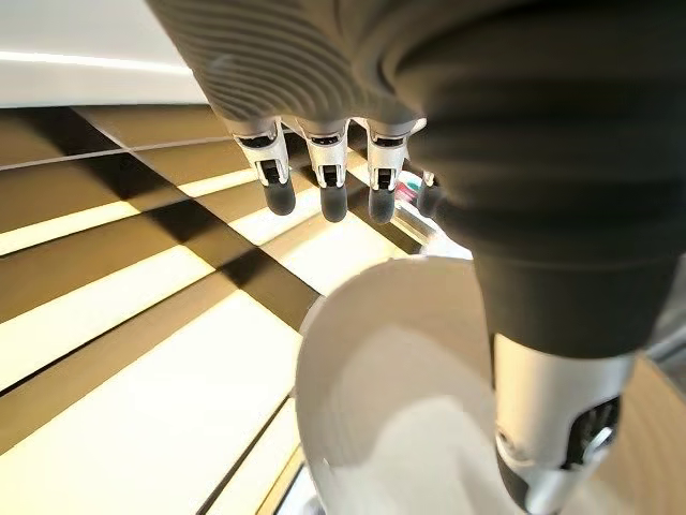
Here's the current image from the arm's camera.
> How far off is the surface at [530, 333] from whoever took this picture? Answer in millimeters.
Looking through the camera, the surface at [530, 333] is about 64 mm away.
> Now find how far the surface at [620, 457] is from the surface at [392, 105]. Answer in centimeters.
In the real scene, the surface at [392, 105] and the surface at [620, 457] are separated by 15.2 cm, point to point.
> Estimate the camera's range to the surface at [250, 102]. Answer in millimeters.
The surface at [250, 102] has a depth from the camera of 87 mm.
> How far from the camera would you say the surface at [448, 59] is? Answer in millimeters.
The depth of the surface at [448, 59] is 48 mm.
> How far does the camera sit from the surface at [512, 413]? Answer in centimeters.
The surface at [512, 413] lies at roughly 7.6 cm from the camera.
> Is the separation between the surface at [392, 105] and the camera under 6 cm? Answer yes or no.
No.
